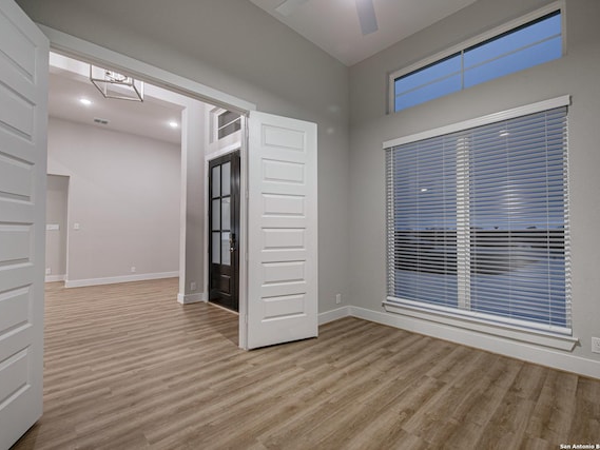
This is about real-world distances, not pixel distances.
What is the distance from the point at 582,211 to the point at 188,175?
518cm

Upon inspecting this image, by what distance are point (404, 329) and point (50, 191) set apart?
25.4 feet

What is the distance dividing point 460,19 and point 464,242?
241 centimetres

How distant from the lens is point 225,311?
4426 millimetres

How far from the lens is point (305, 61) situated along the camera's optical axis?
12.0 ft

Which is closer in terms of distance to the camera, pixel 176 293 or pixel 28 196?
pixel 28 196

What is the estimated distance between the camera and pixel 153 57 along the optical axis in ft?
7.98

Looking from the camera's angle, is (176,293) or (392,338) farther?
(176,293)

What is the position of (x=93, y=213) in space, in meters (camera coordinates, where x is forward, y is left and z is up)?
(6.64, 4.53, 0.26)

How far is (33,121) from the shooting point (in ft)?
5.96

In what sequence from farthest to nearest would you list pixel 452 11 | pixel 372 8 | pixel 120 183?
pixel 120 183 > pixel 452 11 > pixel 372 8

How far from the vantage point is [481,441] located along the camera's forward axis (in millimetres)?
1586

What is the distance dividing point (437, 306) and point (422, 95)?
98.5 inches

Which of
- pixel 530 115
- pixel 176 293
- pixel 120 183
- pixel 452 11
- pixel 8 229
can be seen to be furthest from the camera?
pixel 120 183

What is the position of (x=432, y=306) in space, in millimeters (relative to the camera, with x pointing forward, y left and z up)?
(3228, -1515, -920)

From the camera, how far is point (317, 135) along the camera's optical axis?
3.79 metres

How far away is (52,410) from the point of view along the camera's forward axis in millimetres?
1979

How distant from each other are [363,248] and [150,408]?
9.40 ft

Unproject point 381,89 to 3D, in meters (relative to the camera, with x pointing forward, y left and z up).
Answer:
(3.80, -1.08, 1.80)

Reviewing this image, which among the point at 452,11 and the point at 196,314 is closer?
the point at 452,11

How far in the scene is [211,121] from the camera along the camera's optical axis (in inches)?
204

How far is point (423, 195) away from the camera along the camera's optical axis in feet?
11.0

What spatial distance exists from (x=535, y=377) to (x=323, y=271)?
230cm
